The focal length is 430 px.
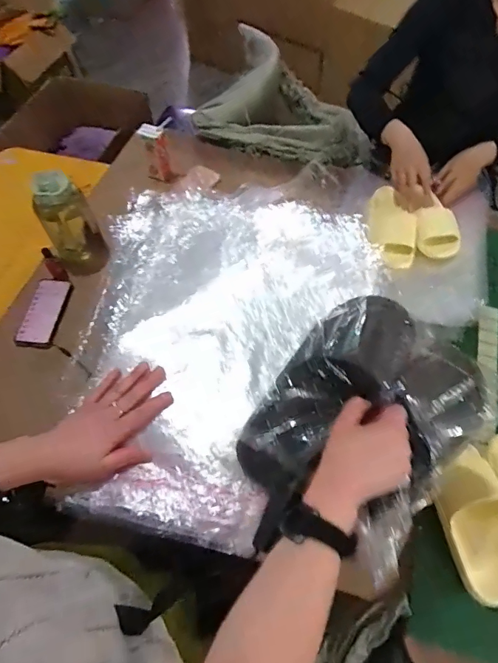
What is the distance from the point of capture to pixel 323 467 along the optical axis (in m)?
0.808

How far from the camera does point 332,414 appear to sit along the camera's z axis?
0.507m

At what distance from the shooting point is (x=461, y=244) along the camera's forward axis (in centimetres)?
98.4

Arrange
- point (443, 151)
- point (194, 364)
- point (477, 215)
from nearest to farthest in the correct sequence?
point (194, 364)
point (477, 215)
point (443, 151)

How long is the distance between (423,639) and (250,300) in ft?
1.945

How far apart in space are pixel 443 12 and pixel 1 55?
199.2 centimetres

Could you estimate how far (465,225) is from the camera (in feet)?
3.454

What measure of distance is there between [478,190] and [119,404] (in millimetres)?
1034

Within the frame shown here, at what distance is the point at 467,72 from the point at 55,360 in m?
1.379

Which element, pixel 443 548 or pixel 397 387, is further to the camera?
pixel 443 548

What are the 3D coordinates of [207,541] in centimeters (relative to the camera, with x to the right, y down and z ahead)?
(-4.9, 24.7, 50.4)

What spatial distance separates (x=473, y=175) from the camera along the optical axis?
1093 millimetres

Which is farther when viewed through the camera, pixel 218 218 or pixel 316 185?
pixel 316 185

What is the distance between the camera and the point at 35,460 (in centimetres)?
49.3

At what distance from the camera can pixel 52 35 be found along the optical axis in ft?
6.700

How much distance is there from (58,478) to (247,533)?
23.0cm

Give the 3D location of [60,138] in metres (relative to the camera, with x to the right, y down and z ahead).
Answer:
(-0.738, -0.758, 1.685)

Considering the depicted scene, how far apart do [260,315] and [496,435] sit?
0.524m

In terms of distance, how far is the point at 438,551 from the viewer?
0.724 meters

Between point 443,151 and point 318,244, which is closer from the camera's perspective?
point 318,244

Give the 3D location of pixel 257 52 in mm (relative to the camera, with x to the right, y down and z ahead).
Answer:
(28, -934, 1435)

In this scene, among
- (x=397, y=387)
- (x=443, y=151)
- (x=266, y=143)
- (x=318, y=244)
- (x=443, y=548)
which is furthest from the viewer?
(x=443, y=151)

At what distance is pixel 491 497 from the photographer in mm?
673
